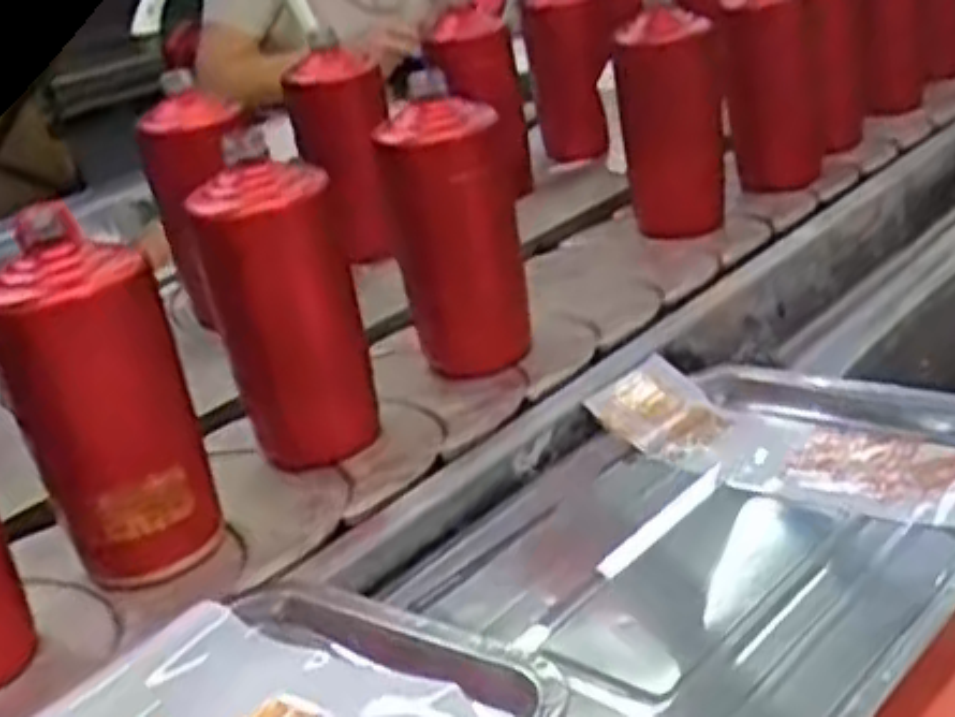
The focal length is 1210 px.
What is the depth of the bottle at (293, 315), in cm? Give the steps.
Edge pixels: (249, 162), (330, 465)
Real size ≈ 18.5 cm
Size in the image = √((330 − 249)² + (465 − 162)²) = 314 px
Distance = focal length × real size ÷ size in the image = 1210 × 18.5 ÷ 314 = 71.3 cm
